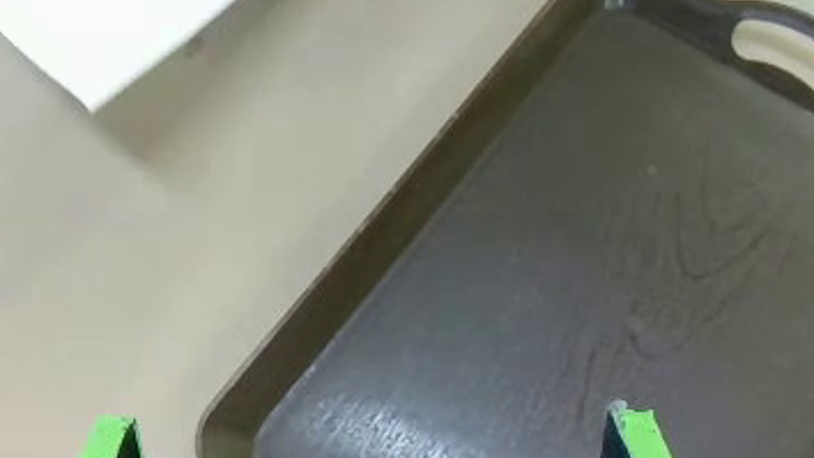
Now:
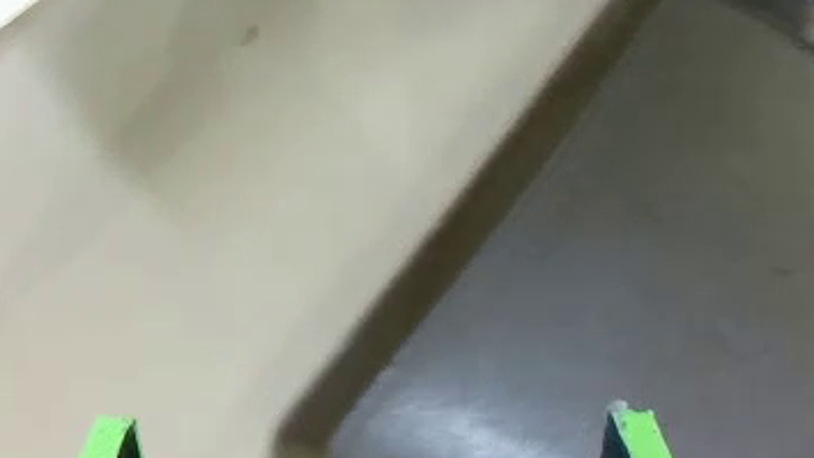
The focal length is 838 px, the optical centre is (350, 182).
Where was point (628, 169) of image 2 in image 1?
[549, 176]
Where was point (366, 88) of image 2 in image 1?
[302, 97]
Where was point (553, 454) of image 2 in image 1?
[466, 446]
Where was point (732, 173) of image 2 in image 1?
[648, 181]
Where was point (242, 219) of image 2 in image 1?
[179, 220]
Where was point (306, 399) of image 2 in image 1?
[235, 391]
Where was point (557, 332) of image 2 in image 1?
[476, 330]
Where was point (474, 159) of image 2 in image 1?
[402, 166]
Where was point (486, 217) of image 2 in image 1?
[411, 220]
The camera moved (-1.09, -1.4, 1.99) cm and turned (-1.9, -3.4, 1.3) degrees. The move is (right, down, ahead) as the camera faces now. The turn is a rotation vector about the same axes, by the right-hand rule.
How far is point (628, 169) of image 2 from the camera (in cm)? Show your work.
In image 1: (549, 176)
Lens distortion: too large to triangulate
Depth by eye ≈ 42.6 cm
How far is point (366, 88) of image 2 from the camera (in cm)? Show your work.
In image 1: (302, 97)
Lens distortion: small
With the camera's turn undone = (302, 97) rotated by (1.9, 3.4, -1.3) degrees = (349, 70)
Shift in y = 70 − 88 = -18 px
Pixels from centre = 70 − 182 = -112 px
Depth = (focal length × move down − pixels from centre × move ahead) ÷ shift = (838 × (-1.4) − (-112) × 1.99) ÷ (-18) = (-1173.2 − (-222.88)) ÷ (-18) = -950.32 ÷ (-18) = 52.8 cm
